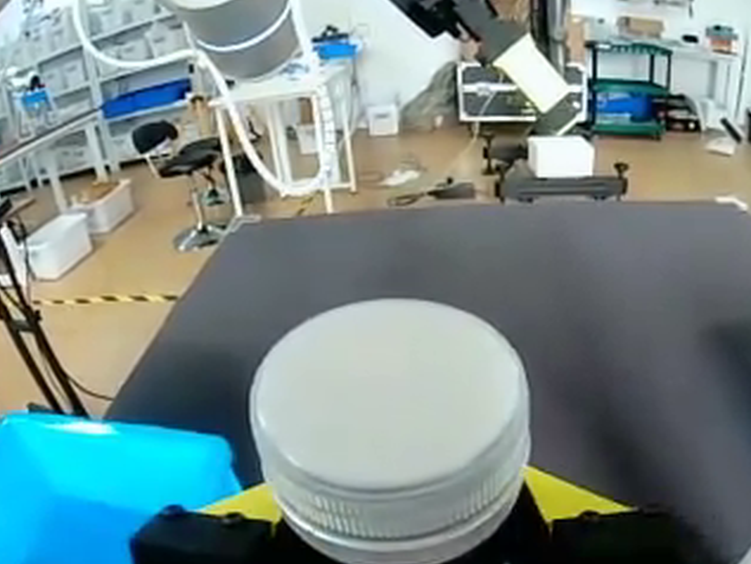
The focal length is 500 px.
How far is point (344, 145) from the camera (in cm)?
283.9
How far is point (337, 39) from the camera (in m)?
3.272
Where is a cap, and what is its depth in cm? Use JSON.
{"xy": [392, 404], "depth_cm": 7.5}
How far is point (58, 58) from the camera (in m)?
3.194
